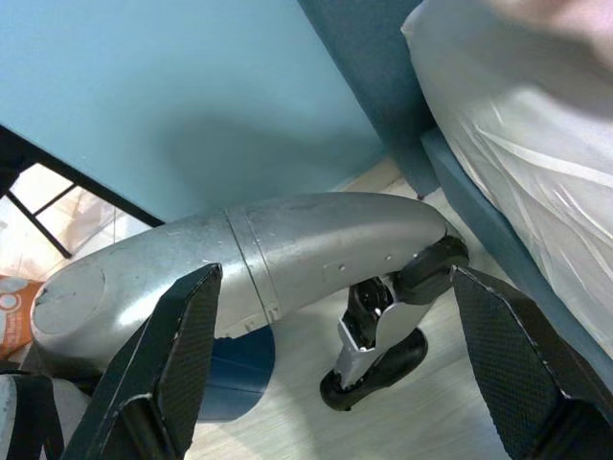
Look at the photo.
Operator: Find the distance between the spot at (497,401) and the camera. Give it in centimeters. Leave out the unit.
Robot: 8.7
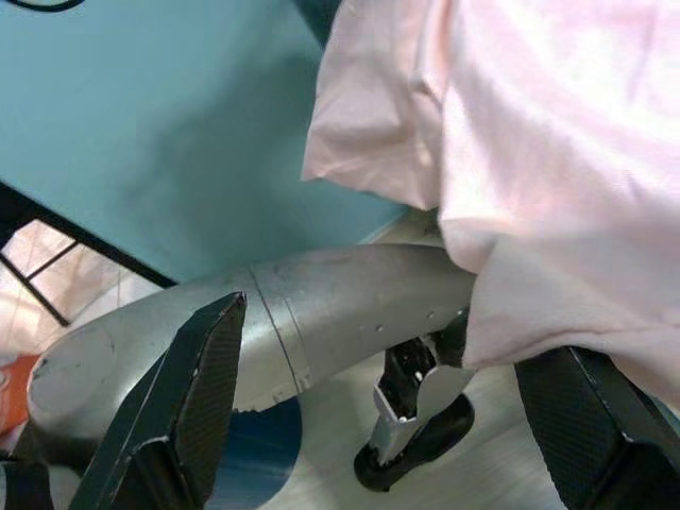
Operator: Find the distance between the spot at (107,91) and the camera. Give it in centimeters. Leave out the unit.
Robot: 48.0
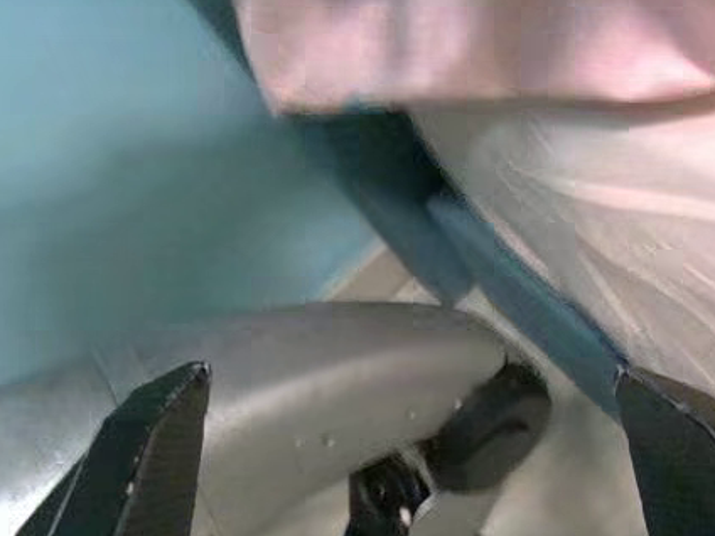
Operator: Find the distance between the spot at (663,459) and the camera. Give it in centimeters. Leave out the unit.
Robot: 9.5
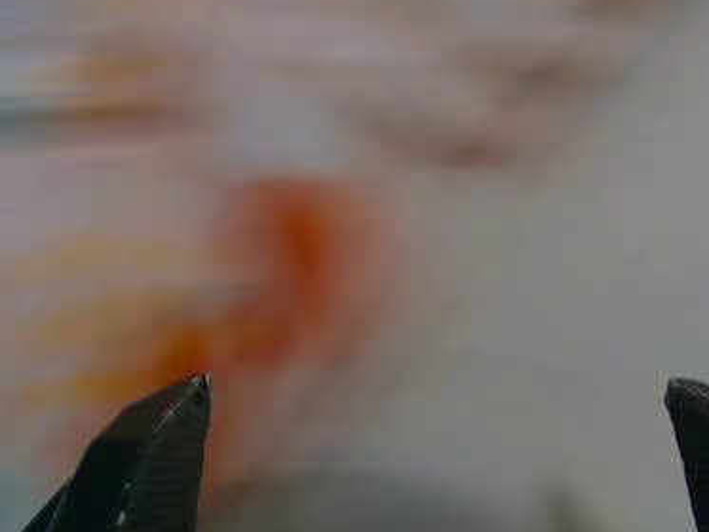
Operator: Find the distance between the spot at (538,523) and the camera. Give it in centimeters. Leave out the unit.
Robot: 16.6
